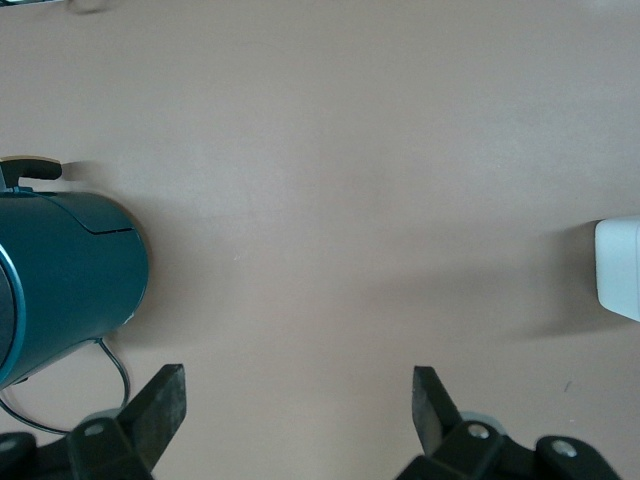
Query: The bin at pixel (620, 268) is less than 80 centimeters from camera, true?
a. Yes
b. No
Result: a
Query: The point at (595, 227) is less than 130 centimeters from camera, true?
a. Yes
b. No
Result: a
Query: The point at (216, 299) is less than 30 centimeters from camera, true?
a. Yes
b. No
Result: b
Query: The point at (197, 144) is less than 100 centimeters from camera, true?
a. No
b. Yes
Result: b
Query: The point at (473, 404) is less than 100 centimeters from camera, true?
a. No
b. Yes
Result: b
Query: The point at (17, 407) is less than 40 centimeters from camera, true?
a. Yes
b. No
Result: b
